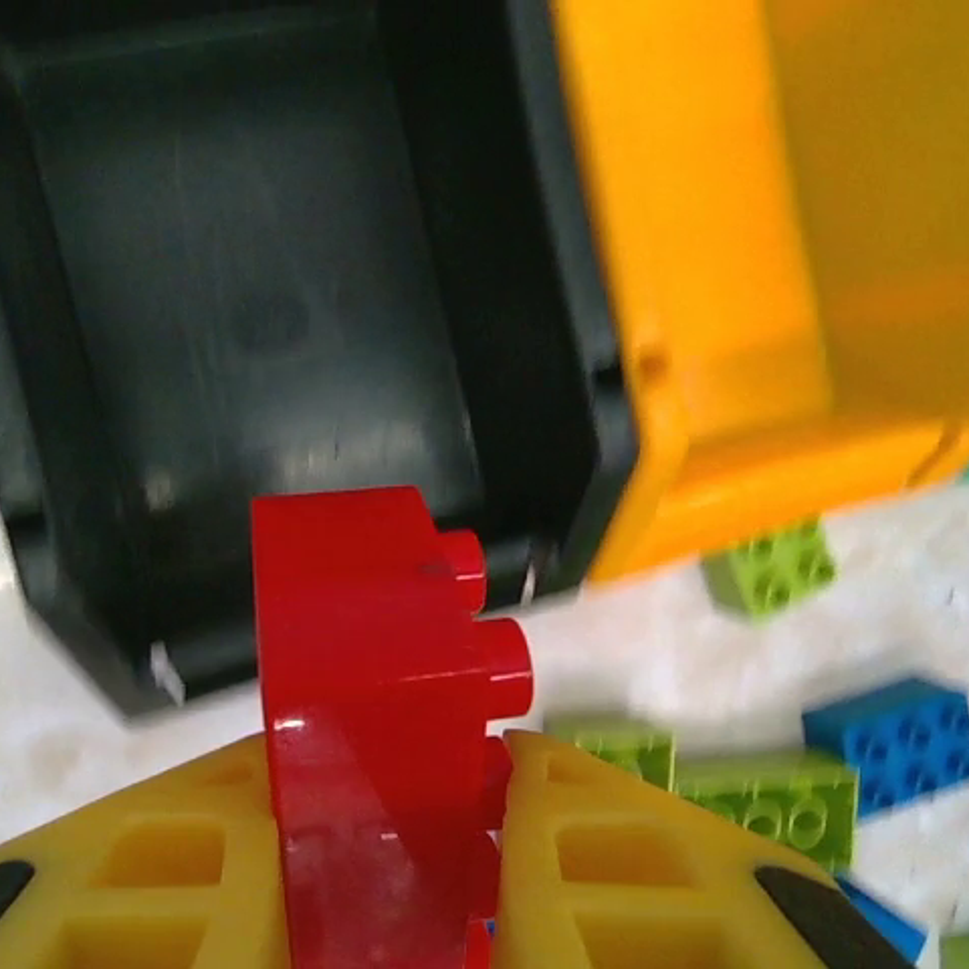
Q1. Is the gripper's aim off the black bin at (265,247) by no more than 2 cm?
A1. no

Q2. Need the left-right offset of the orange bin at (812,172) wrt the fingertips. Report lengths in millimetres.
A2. 128 mm to the right

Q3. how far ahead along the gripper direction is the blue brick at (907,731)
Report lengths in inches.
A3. roughly 4.8 in

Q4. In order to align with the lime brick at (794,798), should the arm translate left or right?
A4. right

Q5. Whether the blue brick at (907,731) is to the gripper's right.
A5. yes

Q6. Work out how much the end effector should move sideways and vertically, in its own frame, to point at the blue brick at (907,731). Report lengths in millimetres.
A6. 163 mm to the right, 105 mm down

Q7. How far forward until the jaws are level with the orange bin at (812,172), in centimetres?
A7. roughly 18.8 cm

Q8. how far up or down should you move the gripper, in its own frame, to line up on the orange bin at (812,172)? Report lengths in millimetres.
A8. 54 mm up

